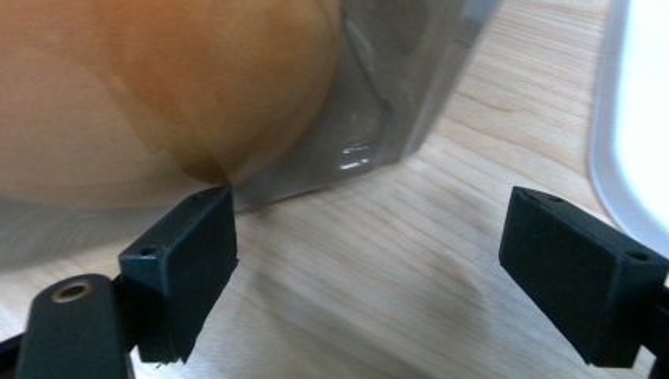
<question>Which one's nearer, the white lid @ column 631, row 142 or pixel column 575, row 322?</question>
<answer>pixel column 575, row 322</answer>
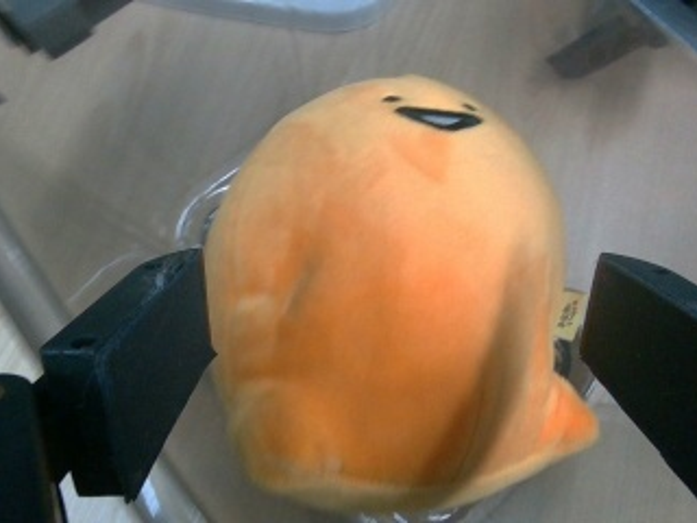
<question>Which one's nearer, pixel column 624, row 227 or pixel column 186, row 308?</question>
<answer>pixel column 186, row 308</answer>
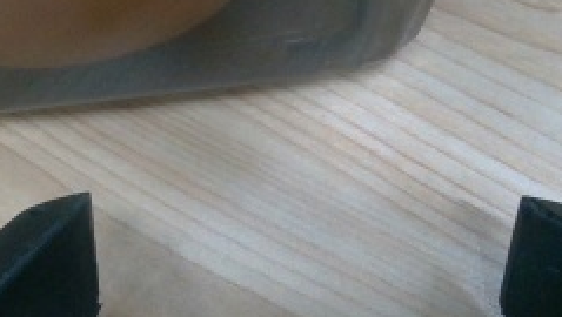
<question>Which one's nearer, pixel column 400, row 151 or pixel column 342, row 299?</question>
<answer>pixel column 342, row 299</answer>
